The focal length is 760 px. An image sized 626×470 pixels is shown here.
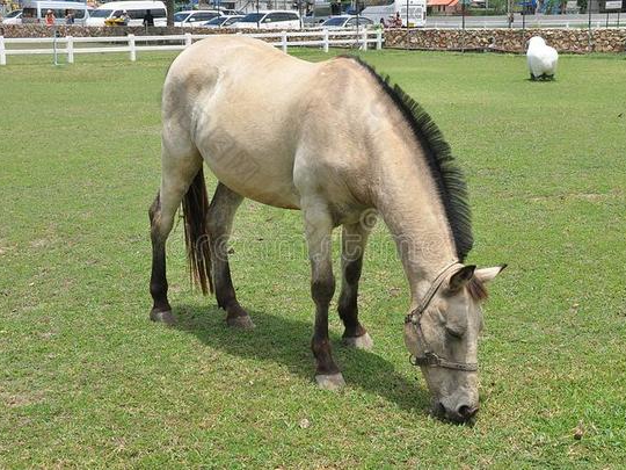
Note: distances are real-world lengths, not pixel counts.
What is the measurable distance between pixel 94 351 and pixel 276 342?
1.17 m

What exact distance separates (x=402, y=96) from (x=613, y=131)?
9668mm

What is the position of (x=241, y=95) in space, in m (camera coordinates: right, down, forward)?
(-0.46, -0.89, 4.88)

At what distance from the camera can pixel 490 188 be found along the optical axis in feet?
29.5

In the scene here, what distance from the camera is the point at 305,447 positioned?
3.70 m

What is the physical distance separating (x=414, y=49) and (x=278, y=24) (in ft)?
35.6

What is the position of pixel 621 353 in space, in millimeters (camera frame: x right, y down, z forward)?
(1892, 724, 4685)

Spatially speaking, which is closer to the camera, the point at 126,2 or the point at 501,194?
the point at 501,194

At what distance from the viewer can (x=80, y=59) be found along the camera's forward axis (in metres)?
28.9

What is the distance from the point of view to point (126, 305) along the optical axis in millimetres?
5691

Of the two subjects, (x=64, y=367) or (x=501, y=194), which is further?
(x=501, y=194)

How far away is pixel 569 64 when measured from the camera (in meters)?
26.3

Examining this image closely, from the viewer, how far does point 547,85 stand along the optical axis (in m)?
20.2

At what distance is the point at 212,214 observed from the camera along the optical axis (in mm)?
5576

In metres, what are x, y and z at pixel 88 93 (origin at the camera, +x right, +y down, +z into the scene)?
(-5.79, -3.65, 19.70)

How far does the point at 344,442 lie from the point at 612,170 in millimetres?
7342

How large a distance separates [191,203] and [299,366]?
5.31 ft

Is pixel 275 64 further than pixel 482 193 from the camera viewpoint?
No

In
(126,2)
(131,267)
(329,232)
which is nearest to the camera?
(329,232)

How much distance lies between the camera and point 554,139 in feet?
39.7

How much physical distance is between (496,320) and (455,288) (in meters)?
1.74

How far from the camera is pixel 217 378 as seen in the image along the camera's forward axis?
14.8ft

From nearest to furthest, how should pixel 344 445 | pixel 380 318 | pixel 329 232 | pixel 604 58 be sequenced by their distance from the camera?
1. pixel 344 445
2. pixel 329 232
3. pixel 380 318
4. pixel 604 58
